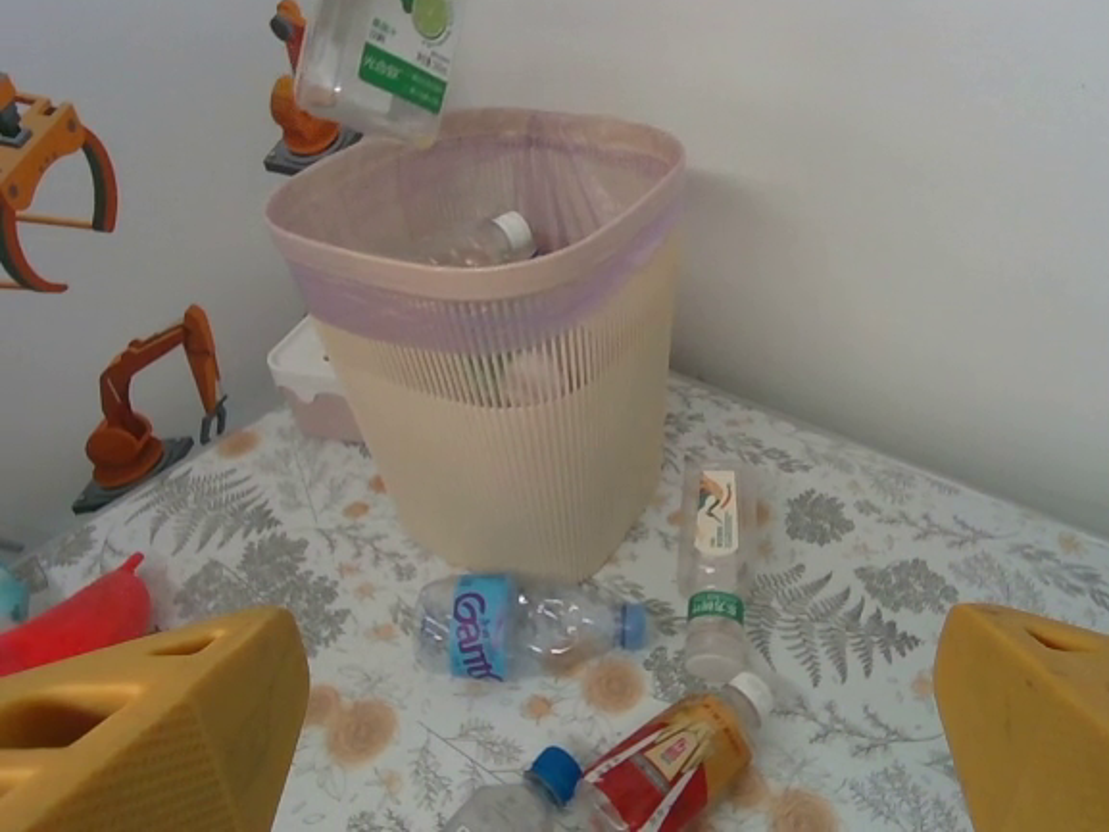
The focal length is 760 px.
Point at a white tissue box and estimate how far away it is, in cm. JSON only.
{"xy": [308, 371], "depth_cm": 71.4}
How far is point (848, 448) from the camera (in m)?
0.711
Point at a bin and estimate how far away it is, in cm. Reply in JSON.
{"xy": [502, 391], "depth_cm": 45.3}
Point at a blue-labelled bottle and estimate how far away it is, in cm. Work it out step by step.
Pixel: (512, 621)
Endpoints: (418, 627), (644, 627)
Span in the image = 644 − 418 = 226 px
True span ≈ 16.0 cm
Distance from the camera = focal length × true span / span in the image = 760 × 16.0 / 226 = 53.8 cm
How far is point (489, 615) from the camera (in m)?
0.517
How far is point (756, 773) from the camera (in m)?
0.474
